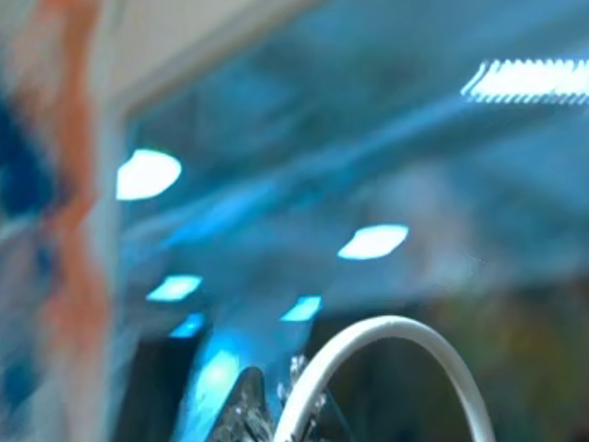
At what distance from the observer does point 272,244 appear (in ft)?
3.737

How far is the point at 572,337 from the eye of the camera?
913mm

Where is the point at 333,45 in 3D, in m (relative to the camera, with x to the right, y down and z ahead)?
(0.070, -0.320, 1.012)

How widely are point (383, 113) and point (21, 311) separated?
738 mm

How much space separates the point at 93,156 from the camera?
1083mm

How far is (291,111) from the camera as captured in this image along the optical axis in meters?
1.087

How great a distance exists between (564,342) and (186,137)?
2.589 ft

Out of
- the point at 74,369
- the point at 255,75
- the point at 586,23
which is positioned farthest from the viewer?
the point at 255,75

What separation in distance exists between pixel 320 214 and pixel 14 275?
1.887ft

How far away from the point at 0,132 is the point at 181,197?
14.68 inches

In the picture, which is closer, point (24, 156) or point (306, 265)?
point (24, 156)

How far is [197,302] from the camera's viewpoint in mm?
1164

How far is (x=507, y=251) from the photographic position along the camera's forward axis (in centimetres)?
96.6

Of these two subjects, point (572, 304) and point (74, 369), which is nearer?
point (572, 304)

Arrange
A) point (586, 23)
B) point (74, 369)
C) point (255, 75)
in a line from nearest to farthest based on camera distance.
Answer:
point (586, 23), point (74, 369), point (255, 75)

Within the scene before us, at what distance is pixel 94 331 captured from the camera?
3.343 ft

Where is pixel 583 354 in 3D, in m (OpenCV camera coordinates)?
(0.454, 0.210, 0.899)

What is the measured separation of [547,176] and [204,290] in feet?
2.250

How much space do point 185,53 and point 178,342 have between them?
0.580 m

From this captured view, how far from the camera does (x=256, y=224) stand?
1145mm

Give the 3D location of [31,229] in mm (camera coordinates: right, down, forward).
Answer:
(-473, 15, 969)

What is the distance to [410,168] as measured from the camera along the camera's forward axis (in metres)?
1.035

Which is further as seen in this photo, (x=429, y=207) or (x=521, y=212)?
(x=429, y=207)
